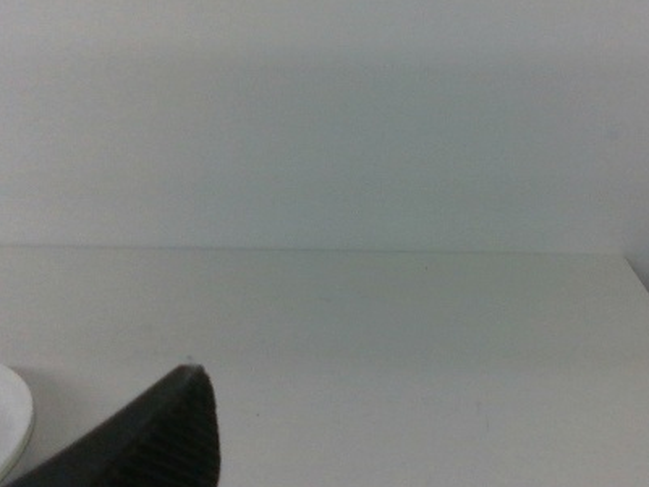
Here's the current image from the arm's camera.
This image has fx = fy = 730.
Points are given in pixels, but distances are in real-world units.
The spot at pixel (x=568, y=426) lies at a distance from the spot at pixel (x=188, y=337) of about 269 millimeters.
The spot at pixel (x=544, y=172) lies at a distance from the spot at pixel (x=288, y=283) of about 247 millimeters.
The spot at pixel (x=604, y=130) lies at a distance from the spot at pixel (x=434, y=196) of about 160 millimeters.
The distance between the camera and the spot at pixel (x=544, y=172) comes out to 637 millimeters.
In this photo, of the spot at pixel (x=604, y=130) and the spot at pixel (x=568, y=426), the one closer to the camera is the spot at pixel (x=568, y=426).
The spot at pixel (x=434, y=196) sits 656 millimeters from the camera.
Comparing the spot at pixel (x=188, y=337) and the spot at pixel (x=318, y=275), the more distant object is the spot at pixel (x=318, y=275).
